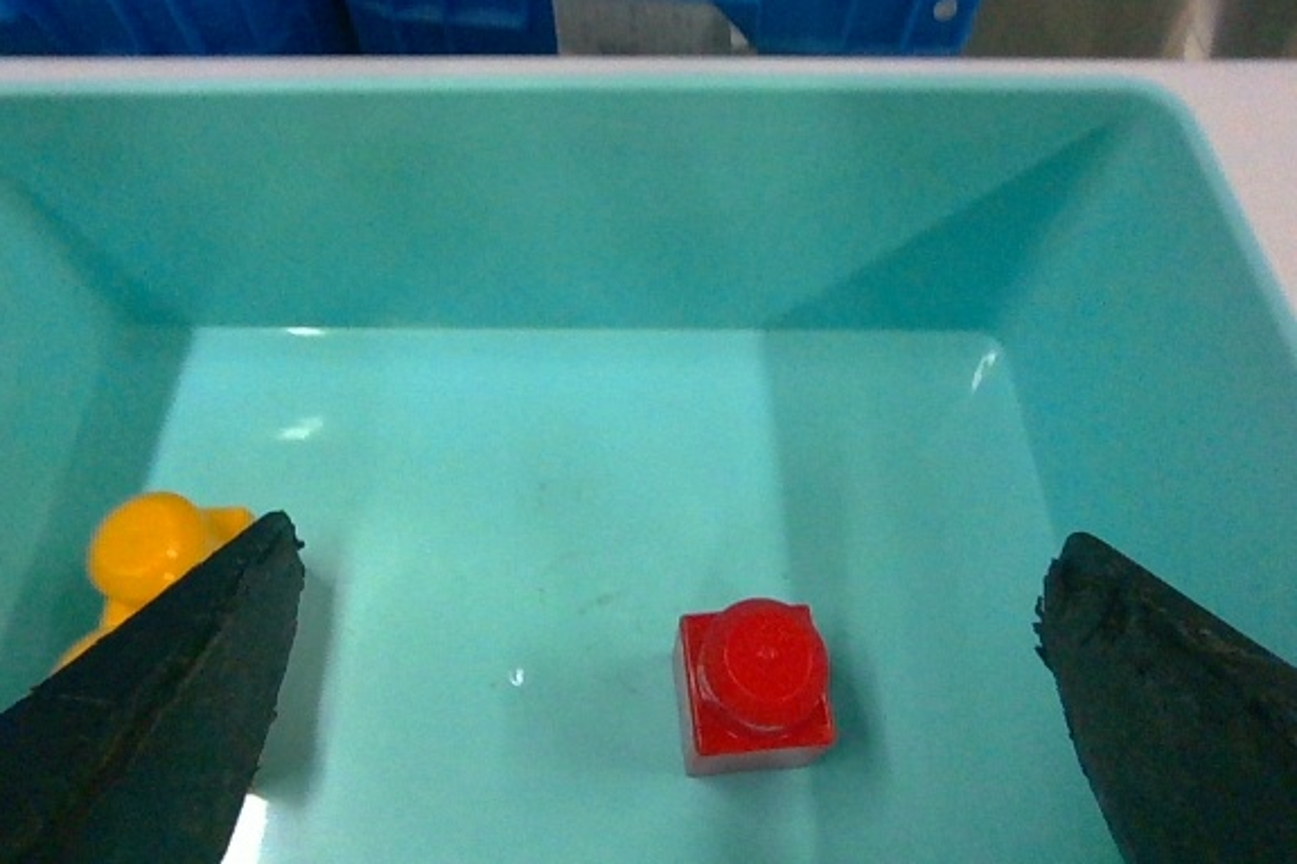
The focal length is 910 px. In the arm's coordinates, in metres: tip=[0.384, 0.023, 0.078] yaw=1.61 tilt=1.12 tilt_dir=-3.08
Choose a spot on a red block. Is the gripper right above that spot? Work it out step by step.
Red block: at (756, 686)
Spot straight below the gripper: (652, 774)
Error right in the image ≈ 0.021 m
Error up in the image ≈ 0.008 m
Image right, in the arm's axes = (cos(yaw), sin(yaw)) = (cos(1.61), sin(1.61)) = (-0.039, 0.999)
Image up, in the arm's axes = (-sin(yaw), cos(yaw)) = (-0.999, -0.039)
Move = error right · image right + error up · image up = 0.021 · (-0.039, 0.999) + 0.008 · (-0.999, -0.039) = (-0.009, 0.021) m
Goal = tip + move = (0.384, 0.023) + (-0.009, 0.021) = (0.375, 0.044) m
Length of the move = √((-0.009)² + 0.021²) = 0.023 m
Lined up (within 0.02 m)? 0.023 ≥ 0.02, so no
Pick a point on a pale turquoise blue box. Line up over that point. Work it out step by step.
Pale turquoise blue box: at (533, 213)
Spot straight below the gripper: (652, 774)
Error right in the image ≈ -0.030 m
Error up in the image ≈ 0.132 m
Image right, in the arm's axes = (cos(yaw), sin(yaw)) = (cos(1.61), sin(1.61)) = (-0.039, 0.999)
Image up, in the arm's axes = (-sin(yaw), cos(yaw)) = (-0.999, -0.039)
Move = error right · image right + error up · image up = -0.030 · (-0.039, 0.999) + 0.132 · (-0.999, -0.039) = (-0.131, -0.035) m
Goal = tip + move = (0.384, 0.023) + (-0.131, -0.035) = (0.253, -0.012) m
Length of the move = √((-0.131)² + (-0.035)²) = 0.136 m
Lined up already (within 0.02 m)? 0.136 ≥ 0.02, so no
